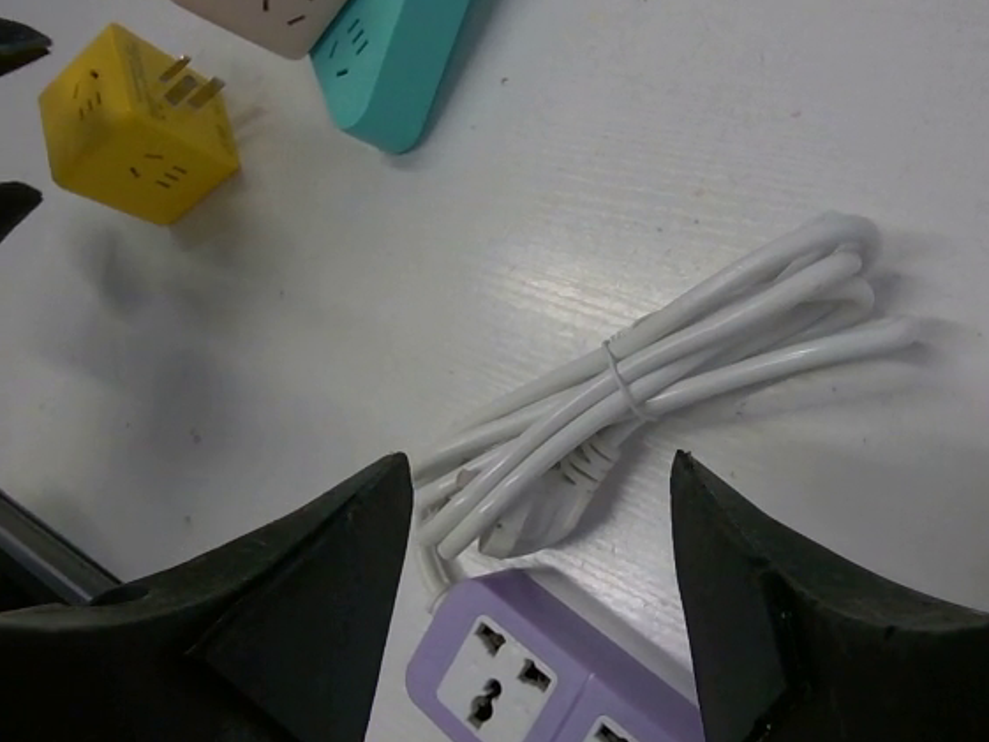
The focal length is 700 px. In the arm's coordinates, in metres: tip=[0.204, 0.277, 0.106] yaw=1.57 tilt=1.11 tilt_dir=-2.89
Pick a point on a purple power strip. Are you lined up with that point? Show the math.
Purple power strip: pixel (602, 682)
Where the gripper would land if lowered straight down: (677, 489)
Gap right in the picture ≈ -0.015 m
Gap up in the picture ≈ -0.058 m
Picture right, in the arm's axes = (cos(yaw), sin(yaw)) = (cos(1.57), sin(1.57)) = (0.001, 1.000)
Picture up, in the arm's axes = (-sin(yaw), cos(yaw)) = (-1.000, 0.001)
Move = gap right * picture right + gap up * picture up = -0.015 * (0.001, 1.000) + (-0.058) * (-1.000, 0.001) = (0.058, -0.015) m
Goal = tip + move = (0.204, 0.277) + (0.058, -0.015) = (0.262, 0.262) m
Distance to move = sqrt(0.058^2 + (-0.015)^2) = 0.060 m
Lined up (within 0.02 m)? 0.060 >= 0.02, so no
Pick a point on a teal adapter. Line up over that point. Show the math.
Teal adapter: pixel (381, 57)
Where the gripper would land if lowered straight down: (677, 489)
Gap right in the picture ≈ -0.103 m
Gap up in the picture ≈ 0.170 m
Picture right, in the arm's axes = (cos(yaw), sin(yaw)) = (cos(1.57), sin(1.57)) = (0.001, 1.000)
Picture up, in the arm's axes = (-sin(yaw), cos(yaw)) = (-1.000, 0.001)
Move = gap right * picture right + gap up * picture up = -0.103 * (0.001, 1.000) + 0.170 * (-1.000, 0.001) = (-0.170, -0.103) m
Goal = tip + move = (0.204, 0.277) + (-0.170, -0.103) = (0.034, 0.174) m
Distance to move = sqrt((-0.170)^2 + (-0.103)^2) = 0.199 m
Lined up before moving (within 0.02 m)? 0.199 >= 0.02, so no
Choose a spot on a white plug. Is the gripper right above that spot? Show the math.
White plug: pixel (279, 9)
Where the gripper would land if lowered straight down: (677, 489)
Gap right in the picture ≈ -0.139 m
Gap up in the picture ≈ 0.189 m
Picture right, in the arm's axes = (cos(yaw), sin(yaw)) = (cos(1.57), sin(1.57)) = (0.001, 1.000)
Picture up, in the arm's axes = (-sin(yaw), cos(yaw)) = (-1.000, 0.001)
Move = gap right * picture right + gap up * picture up = -0.139 * (0.001, 1.000) + 0.189 * (-1.000, 0.001) = (-0.189, -0.139) m
Goal = tip + move = (0.204, 0.277) + (-0.189, -0.139) = (0.015, 0.138) m
Distance to move = sqrt((-0.189)^2 + (-0.139)^2) = 0.235 m
Lined up (within 0.02 m)? 0.235 >= 0.02, so no
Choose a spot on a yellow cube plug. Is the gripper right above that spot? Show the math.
Yellow cube plug: pixel (138, 136)
Where the gripper would land if lowered straight down: (677, 489)
Gap right in the picture ≈ -0.230 m
Gap up in the picture ≈ 0.160 m
Picture right, in the arm's axes = (cos(yaw), sin(yaw)) = (cos(1.57), sin(1.57)) = (0.001, 1.000)
Picture up, in the arm's axes = (-sin(yaw), cos(yaw)) = (-1.000, 0.001)
Move = gap right * picture right + gap up * picture up = -0.230 * (0.001, 1.000) + 0.160 * (-1.000, 0.001) = (-0.160, -0.230) m
Goal = tip + move = (0.204, 0.277) + (-0.160, -0.230) = (0.044, 0.047) m
Distance to move = sqrt((-0.160)^2 + (-0.230)^2) = 0.280 m
Lined up (within 0.02 m)? 0.280 >= 0.02, so no
